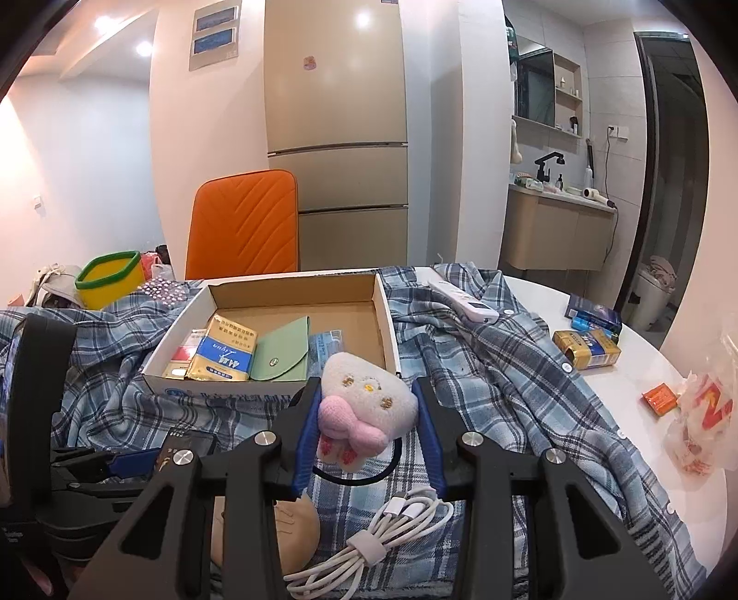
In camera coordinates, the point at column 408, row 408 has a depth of 10.1 centimeters.
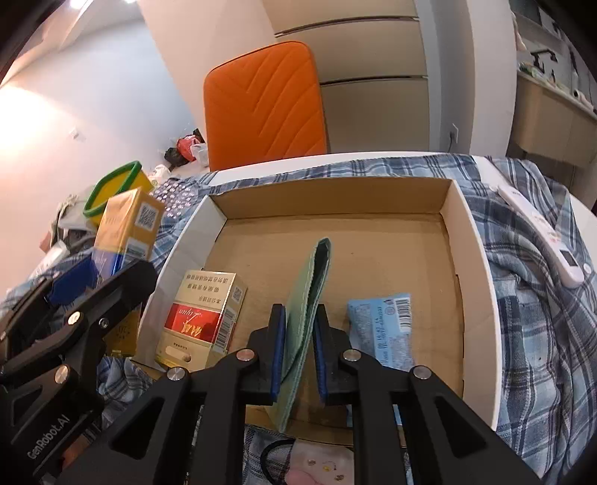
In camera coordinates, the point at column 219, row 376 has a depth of 6.4 centimeters.
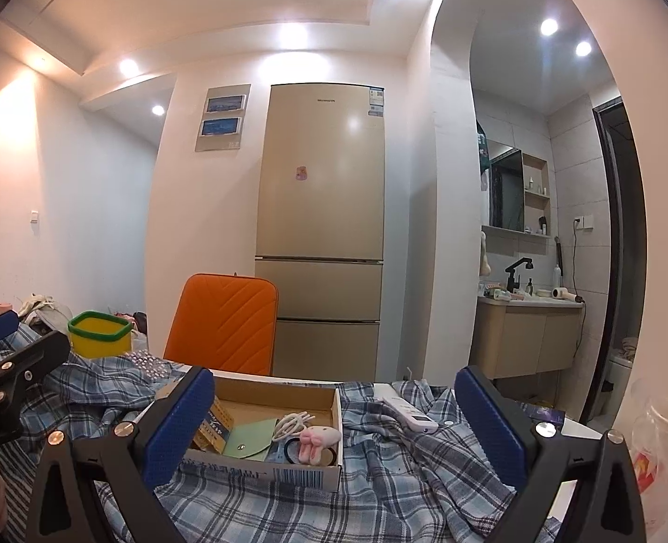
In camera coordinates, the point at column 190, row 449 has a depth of 22.0 centimeters.
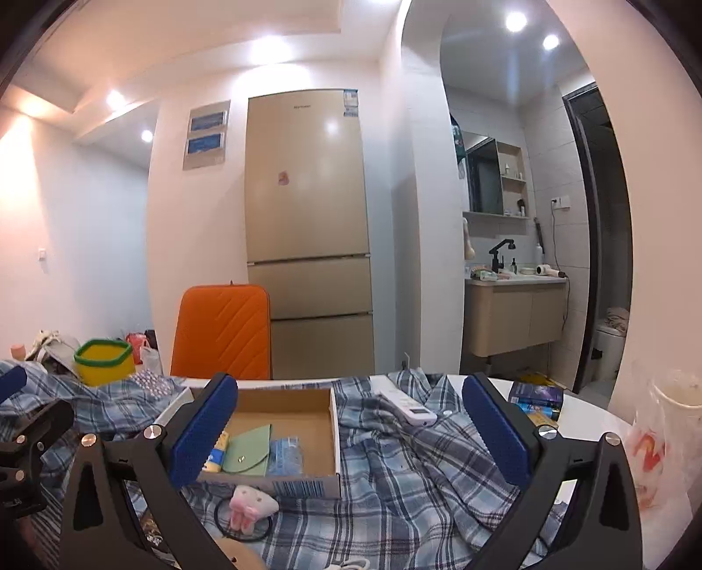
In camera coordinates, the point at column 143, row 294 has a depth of 265.1 centimeters.
